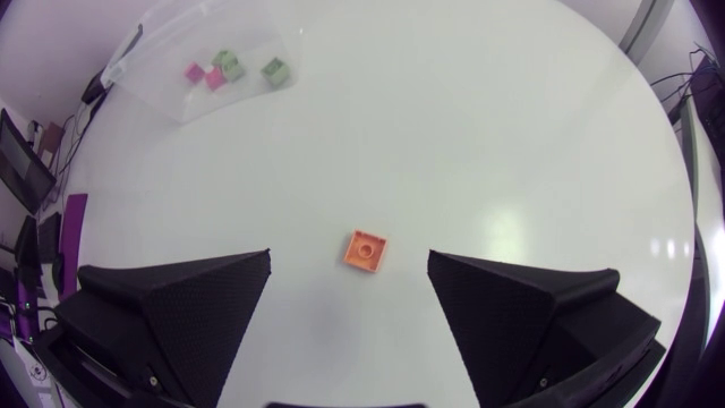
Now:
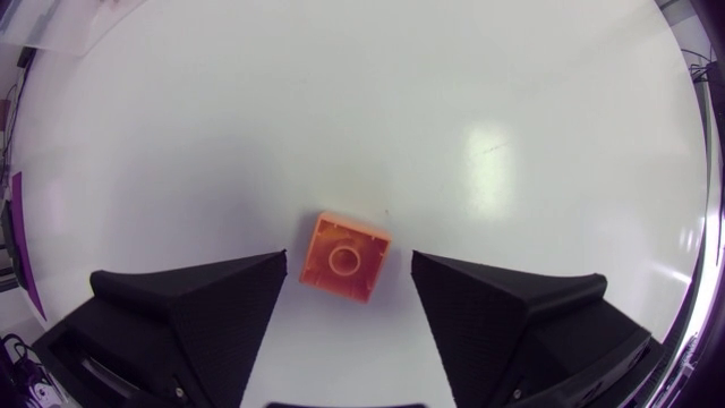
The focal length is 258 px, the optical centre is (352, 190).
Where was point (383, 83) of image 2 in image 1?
[389, 172]
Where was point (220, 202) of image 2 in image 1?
[304, 227]
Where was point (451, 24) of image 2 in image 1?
[425, 137]
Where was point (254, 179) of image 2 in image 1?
[325, 217]
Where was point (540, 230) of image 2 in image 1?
[480, 242]
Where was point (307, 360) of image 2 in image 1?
[342, 322]
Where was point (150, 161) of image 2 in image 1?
[257, 204]
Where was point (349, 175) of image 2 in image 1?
[372, 215]
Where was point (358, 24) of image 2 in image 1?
[377, 141]
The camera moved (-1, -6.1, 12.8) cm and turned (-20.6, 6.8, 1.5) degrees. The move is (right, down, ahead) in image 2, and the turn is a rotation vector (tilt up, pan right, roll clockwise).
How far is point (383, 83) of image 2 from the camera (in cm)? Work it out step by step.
In image 1: (389, 172)
Lens distortion: too large to triangulate
Depth ≈ 12.2 cm
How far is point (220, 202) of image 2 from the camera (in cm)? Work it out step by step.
In image 1: (304, 227)
Lens distortion: too large to triangulate
Depth ≈ 12.9 cm
